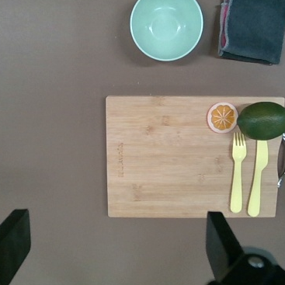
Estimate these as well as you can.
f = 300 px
the wooden cutting board at (170,154) offset from gripper (L/R) (cm): 7.0 right
fingertips to the wooden cutting board at (170,154) along approach axis (cm): 39.7
